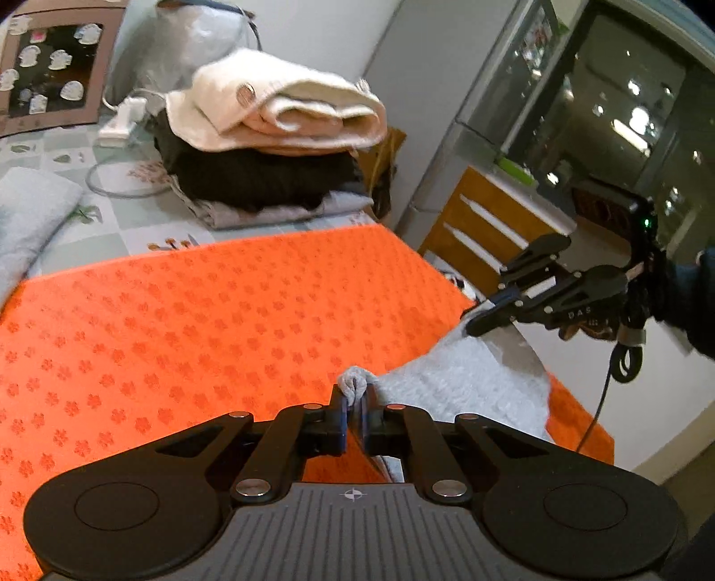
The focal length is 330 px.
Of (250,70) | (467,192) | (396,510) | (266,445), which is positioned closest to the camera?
(396,510)

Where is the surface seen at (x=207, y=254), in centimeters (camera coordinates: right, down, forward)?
(-15.1, -5.9, 32.1)

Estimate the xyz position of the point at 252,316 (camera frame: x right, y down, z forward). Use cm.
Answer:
(-8.8, 0.5, 28.4)

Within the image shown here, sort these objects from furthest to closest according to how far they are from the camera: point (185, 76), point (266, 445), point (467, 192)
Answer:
point (467, 192), point (185, 76), point (266, 445)

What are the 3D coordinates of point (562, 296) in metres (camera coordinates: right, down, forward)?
(0.171, -0.012, 0.235)

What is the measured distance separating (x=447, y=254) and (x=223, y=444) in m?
1.11

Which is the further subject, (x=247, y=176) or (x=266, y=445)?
(x=247, y=176)

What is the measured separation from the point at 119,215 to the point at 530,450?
1.383 ft

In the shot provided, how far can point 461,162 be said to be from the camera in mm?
1198

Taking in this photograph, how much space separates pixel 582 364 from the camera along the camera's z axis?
1442mm

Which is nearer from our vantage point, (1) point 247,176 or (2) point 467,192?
(1) point 247,176

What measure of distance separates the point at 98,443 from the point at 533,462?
0.712 feet

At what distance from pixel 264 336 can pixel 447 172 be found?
1146 millimetres

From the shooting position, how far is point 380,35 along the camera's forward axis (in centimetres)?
105.9

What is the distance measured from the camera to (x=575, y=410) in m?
0.38

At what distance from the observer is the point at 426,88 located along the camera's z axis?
1.05 meters

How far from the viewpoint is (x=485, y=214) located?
1.02 m

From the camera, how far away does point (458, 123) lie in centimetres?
103.1

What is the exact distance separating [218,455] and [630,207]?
0.32m

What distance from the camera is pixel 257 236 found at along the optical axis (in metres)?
0.38

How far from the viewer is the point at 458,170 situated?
122.6cm

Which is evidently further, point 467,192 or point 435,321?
point 467,192

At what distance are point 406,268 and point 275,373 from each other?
287 mm
